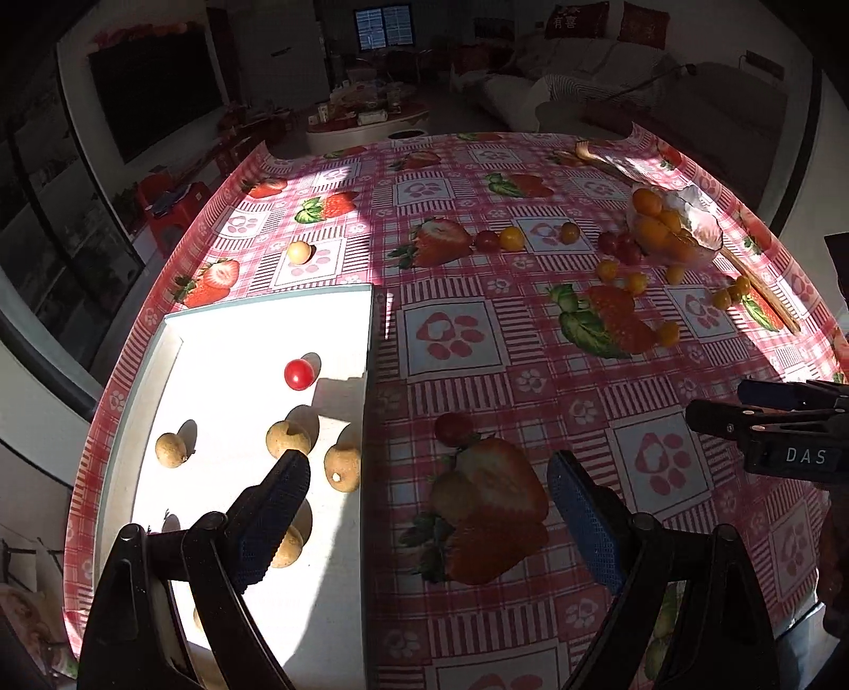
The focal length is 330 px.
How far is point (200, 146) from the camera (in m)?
1.965
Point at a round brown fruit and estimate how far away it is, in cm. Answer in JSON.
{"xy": [169, 449], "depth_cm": 16.8}
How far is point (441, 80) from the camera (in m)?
3.167
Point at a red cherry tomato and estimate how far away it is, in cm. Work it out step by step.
Location: (452, 427)
Endpoints: (434, 429), (473, 429)
Size in pixels = 473 − 434 = 39 px
True size ≈ 2.3 cm
Distance from the camera = focal length × true size / size in pixels = 330 × 2.3 / 39 = 19.5 cm
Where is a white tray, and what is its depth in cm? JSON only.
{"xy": [213, 362], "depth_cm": 23.6}
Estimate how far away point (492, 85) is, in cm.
169.1
